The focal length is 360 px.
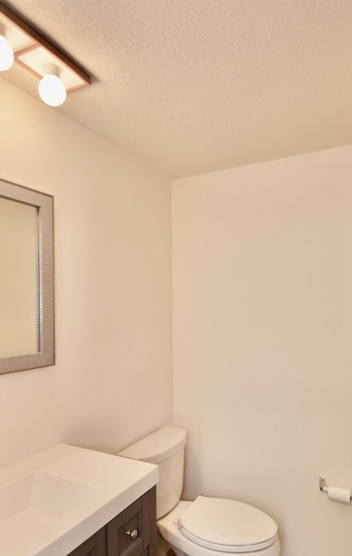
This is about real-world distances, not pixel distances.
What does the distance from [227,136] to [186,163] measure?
38cm

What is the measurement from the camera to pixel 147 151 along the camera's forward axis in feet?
6.60

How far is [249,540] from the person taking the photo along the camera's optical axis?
1.49 m

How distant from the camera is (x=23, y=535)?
1053 millimetres

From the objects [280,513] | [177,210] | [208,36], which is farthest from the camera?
[177,210]

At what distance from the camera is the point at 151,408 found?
2.06 m

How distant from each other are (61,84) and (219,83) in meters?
0.57

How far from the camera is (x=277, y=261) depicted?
203 centimetres

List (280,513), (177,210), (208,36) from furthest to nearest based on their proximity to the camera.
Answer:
(177,210) > (280,513) > (208,36)

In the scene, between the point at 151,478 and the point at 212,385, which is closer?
the point at 151,478

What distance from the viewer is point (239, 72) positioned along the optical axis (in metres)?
1.36

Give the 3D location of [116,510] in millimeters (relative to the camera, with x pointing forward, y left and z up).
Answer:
(1052, 182, -711)

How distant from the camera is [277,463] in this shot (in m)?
1.94

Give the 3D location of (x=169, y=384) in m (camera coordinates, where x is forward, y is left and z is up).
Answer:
(2.26, 0.04, -0.68)

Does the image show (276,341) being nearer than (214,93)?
No

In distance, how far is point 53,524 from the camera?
0.91m

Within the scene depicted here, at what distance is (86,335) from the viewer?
1.66 metres

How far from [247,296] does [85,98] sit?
1274mm

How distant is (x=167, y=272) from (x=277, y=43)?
4.46ft

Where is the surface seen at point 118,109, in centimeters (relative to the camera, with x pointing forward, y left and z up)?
(161, 24, 70)

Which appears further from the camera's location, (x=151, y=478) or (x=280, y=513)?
(x=280, y=513)

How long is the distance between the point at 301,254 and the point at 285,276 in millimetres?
144

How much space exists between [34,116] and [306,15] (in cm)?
102
